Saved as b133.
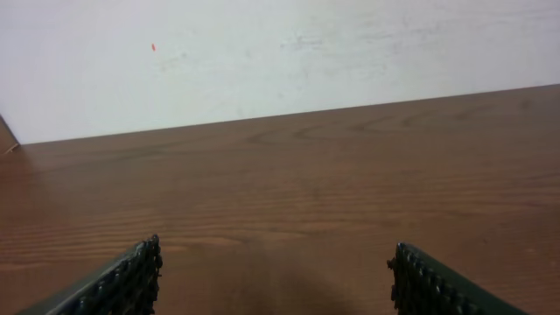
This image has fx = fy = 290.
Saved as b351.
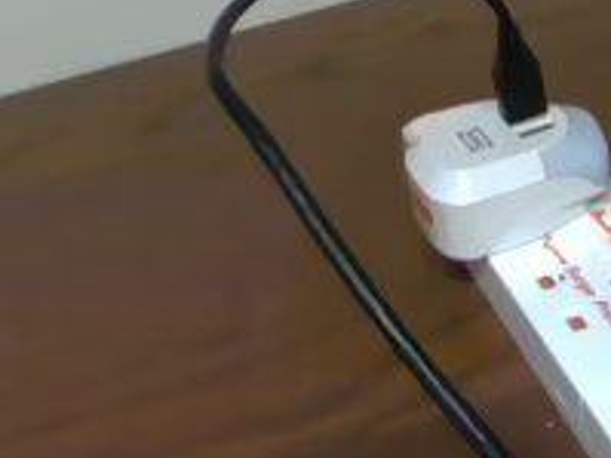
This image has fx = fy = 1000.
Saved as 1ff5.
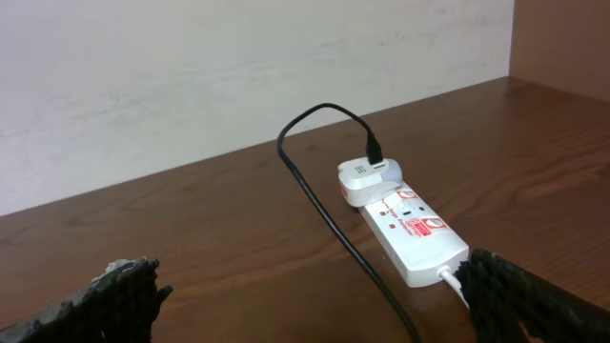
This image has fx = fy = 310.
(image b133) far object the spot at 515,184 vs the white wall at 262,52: white wall at 262,52
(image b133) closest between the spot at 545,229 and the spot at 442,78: spot at 545,229
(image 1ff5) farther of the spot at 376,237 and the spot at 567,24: spot at 567,24
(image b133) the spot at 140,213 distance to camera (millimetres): 381
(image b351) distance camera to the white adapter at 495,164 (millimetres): 353
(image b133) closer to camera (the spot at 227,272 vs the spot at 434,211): spot at 227,272
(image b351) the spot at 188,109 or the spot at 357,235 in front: spot at 357,235
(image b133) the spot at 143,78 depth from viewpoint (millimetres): 575
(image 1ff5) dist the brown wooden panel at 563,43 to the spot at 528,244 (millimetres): 445
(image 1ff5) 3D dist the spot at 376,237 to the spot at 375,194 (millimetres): 49
